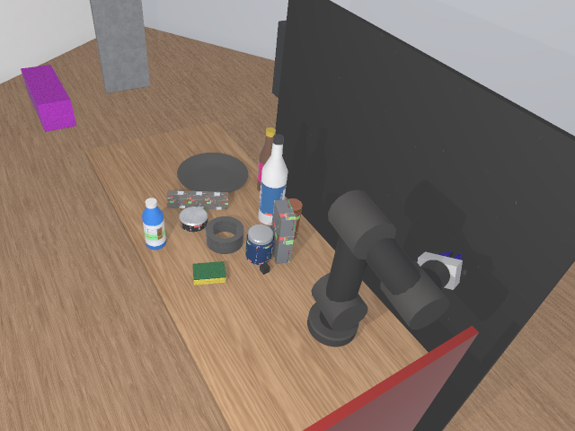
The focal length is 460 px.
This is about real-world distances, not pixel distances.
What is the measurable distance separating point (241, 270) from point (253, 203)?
295 millimetres

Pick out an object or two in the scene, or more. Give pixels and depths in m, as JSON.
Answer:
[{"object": "box", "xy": [283, 231], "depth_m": 1.228}, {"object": "can", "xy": [193, 219], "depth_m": 1.365}, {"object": "bottle", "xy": [272, 181], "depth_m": 1.318}]

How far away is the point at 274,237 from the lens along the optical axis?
4.266 feet

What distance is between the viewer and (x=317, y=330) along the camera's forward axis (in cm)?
112.0

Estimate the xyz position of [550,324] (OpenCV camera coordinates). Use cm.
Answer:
(135.7, 56.4, 235.3)

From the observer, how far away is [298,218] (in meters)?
1.333

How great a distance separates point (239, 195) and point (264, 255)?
322mm

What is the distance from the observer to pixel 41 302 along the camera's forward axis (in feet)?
6.992

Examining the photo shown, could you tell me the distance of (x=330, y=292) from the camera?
1056 millimetres

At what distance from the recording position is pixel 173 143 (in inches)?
67.34

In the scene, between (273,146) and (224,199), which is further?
(224,199)

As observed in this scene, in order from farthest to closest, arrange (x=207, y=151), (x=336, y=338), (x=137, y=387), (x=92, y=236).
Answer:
(x=92, y=236) → (x=137, y=387) → (x=207, y=151) → (x=336, y=338)

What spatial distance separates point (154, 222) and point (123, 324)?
105.5 centimetres

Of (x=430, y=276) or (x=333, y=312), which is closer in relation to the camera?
(x=430, y=276)

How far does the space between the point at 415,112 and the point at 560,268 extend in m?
0.571

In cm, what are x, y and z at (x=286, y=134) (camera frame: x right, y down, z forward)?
(-0.6, -35.9, 201.1)

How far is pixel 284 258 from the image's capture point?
1.304 meters

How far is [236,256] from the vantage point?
1321 mm
